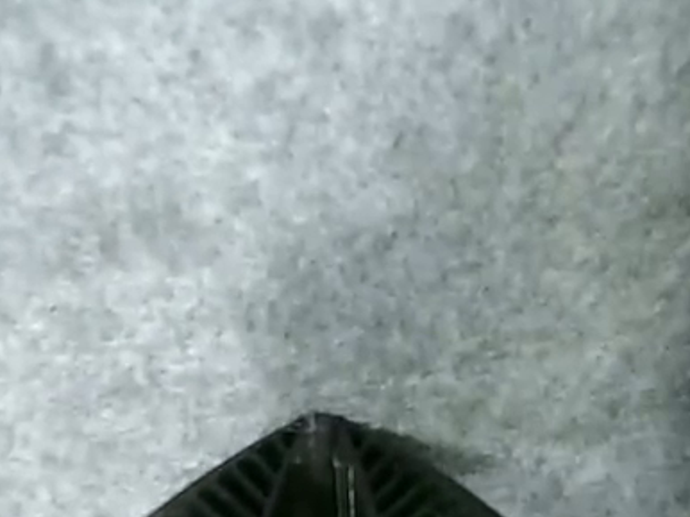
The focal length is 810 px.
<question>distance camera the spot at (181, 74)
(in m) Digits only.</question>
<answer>0.108</answer>
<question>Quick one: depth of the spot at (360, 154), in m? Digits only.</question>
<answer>0.109</answer>
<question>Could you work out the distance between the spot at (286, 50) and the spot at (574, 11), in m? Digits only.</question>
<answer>0.037</answer>
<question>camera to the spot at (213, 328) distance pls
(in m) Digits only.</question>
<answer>0.115</answer>
